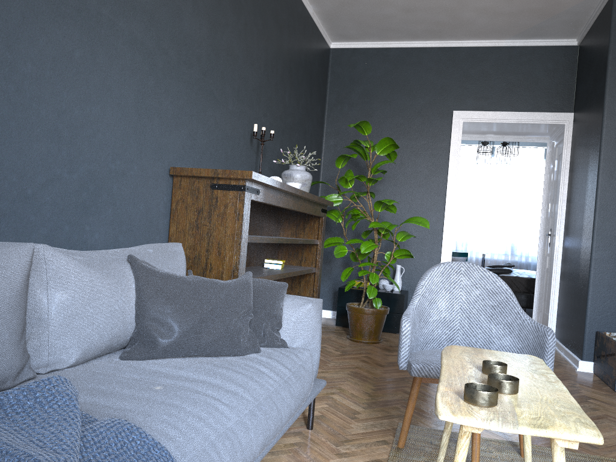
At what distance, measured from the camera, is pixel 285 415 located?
67.3 inches

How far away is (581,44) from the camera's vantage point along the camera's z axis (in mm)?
5120

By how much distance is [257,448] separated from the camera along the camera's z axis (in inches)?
56.9

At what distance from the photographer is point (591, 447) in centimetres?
248

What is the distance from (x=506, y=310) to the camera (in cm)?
241

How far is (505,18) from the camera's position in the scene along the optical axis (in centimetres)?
489

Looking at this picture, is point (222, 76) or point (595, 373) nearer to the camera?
point (222, 76)

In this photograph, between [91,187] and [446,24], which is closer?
[91,187]

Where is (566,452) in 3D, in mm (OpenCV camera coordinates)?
(1160, 952, 2390)

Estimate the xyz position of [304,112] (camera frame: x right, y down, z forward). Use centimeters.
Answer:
(-4, -121, 508)

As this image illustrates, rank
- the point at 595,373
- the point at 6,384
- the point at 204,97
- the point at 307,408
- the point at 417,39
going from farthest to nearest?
the point at 417,39 → the point at 595,373 → the point at 204,97 → the point at 307,408 → the point at 6,384

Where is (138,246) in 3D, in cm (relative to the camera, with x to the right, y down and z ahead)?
(-70, 3, 220)

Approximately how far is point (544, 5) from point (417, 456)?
13.3 feet

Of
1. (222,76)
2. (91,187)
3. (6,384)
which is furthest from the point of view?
(222,76)

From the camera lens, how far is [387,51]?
5.70 metres

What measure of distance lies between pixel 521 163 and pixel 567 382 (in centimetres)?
667

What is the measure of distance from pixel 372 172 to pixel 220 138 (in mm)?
1701

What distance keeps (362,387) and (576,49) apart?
4140mm

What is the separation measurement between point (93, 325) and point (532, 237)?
29.9 feet

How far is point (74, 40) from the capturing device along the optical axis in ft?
6.61

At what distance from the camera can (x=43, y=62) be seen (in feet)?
6.15

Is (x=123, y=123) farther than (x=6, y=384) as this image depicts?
Yes

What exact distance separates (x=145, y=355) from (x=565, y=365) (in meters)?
3.71
